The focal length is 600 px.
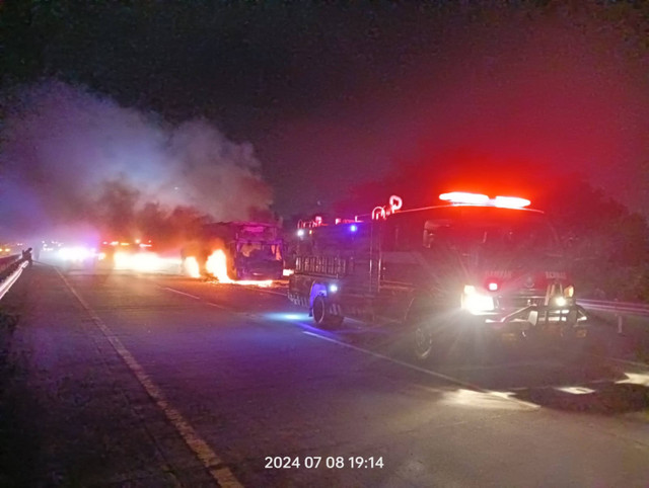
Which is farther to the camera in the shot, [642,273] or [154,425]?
[642,273]

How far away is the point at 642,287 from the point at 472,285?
1483cm

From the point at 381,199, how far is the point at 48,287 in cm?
2365

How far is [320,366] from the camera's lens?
838cm

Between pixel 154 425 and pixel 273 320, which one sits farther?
pixel 273 320

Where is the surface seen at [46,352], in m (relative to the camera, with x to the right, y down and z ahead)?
(-4.25, 1.66, 9.20)

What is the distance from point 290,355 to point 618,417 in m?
4.71

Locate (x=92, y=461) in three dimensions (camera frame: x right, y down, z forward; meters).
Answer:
(-1.78, 1.67, 4.63)

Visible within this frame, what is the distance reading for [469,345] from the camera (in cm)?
831

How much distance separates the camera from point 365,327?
40.9 ft

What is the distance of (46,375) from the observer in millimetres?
7648

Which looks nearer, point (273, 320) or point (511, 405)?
point (511, 405)

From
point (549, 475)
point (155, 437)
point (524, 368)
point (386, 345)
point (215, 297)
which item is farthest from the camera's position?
point (215, 297)

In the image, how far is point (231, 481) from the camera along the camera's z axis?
13.9ft

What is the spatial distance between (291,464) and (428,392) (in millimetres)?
2662

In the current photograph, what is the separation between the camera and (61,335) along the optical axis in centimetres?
1091

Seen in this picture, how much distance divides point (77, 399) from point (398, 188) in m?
33.3

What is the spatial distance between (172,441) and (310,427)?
1224 millimetres

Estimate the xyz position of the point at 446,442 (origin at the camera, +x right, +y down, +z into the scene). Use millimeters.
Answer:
(1021, 1666, 5035)

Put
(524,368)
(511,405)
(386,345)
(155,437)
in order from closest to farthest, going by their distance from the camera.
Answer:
(155,437)
(511,405)
(524,368)
(386,345)

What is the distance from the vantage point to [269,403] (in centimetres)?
636

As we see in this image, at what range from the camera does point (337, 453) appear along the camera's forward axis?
15.8 feet

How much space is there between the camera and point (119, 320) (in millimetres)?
13016
